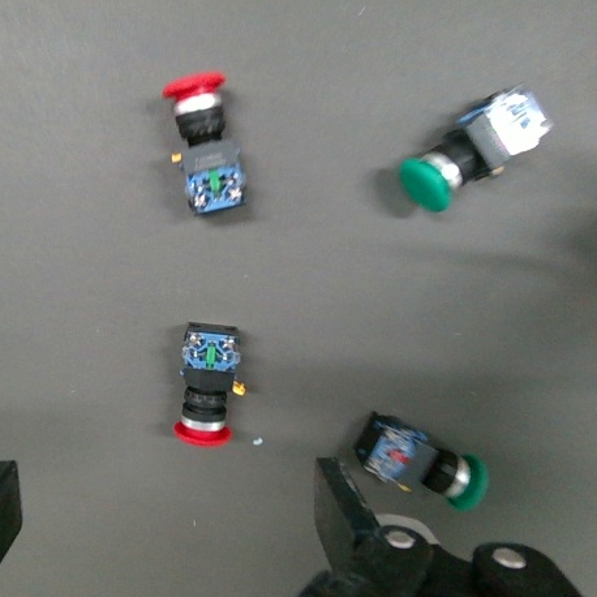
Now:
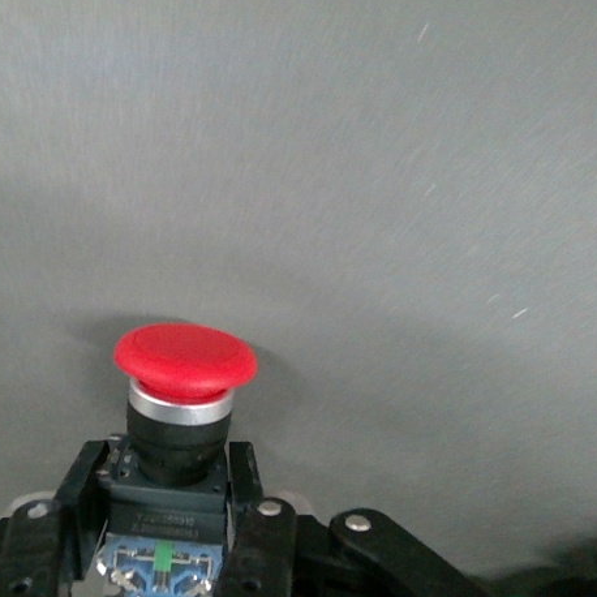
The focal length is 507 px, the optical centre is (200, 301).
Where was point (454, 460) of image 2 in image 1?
[356, 102]
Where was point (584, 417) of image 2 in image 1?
[416, 58]
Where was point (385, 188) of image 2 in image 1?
out of view
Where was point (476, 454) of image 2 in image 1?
[367, 95]
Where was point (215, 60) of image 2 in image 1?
out of view
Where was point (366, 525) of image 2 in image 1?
on the gripper
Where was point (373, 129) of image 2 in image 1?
out of view
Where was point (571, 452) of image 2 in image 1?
[416, 80]
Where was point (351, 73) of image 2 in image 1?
out of view
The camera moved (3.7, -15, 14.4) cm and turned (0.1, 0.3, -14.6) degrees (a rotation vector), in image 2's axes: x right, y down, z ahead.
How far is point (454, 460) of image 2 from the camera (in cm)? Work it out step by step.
Same point in image 1: (356, 102)
Lens distortion: small
Without the rotation = (356, 102) rotated by (-0.1, -0.3, 14.6) degrees = (398, 149)
Disparity in y = 149 - 460 = -311 px
Pixels from centre = 149 - 301 = -152 px
Depth = (focal length * move down - pixels from centre * move ahead) / disparity = (507 * (-15) - (-152) * 14.4) / (-311) = (-7605 - (-2188.8)) / (-311) = -5416.2 / (-311) = 17.4 cm
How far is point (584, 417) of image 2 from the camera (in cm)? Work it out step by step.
Same point in image 1: (416, 58)
Lens distortion: small
Without the rotation = (416, 58) rotated by (-0.1, -0.3, 14.6) degrees = (467, 121)
Disparity in y = 121 - 417 = -296 px
Pixels from centre = 121 - 301 = -180 px
Depth = (focal length * move down - pixels from centre * move ahead) / disparity = (507 * (-15) - (-180) * 14.4) / (-296) = (-7605 - (-2592)) / (-296) = -5013 / (-296) = 16.9 cm
